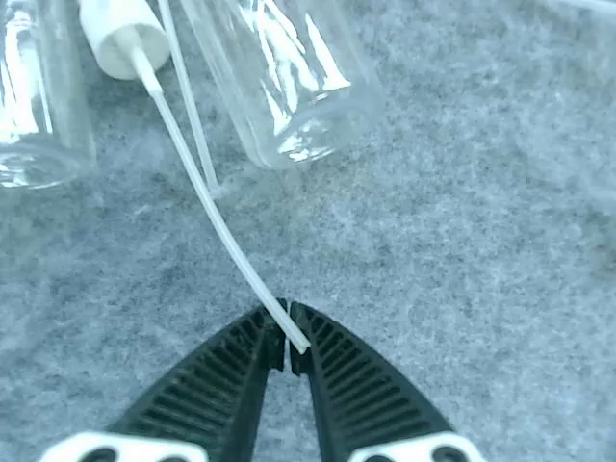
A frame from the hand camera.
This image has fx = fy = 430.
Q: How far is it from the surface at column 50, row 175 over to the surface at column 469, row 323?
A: 141 mm
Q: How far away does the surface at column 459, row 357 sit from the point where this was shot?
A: Somewhere near 132 mm.
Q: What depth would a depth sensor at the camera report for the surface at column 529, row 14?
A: Roughly 148 mm from the viewpoint.
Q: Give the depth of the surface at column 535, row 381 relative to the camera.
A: The surface at column 535, row 381 sits about 130 mm away.
